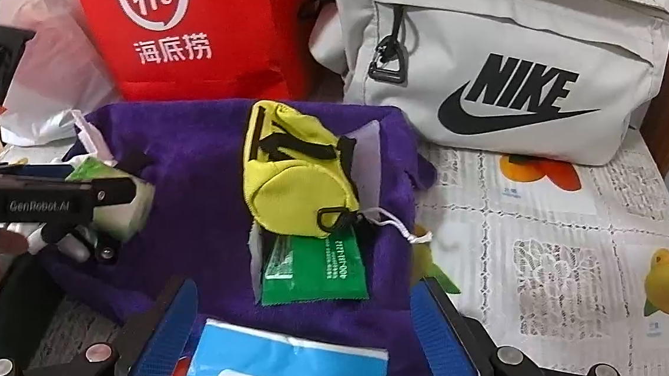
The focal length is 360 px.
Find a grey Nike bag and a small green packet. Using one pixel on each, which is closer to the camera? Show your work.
Grey Nike bag: pixel (501, 48), depth ~ 22.9 cm
Small green packet: pixel (304, 268), depth ~ 19.0 cm
Depths: 19.0 < 22.9
Answer: small green packet
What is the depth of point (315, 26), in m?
0.319
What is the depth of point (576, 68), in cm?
21.4
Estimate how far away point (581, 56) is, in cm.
21.0
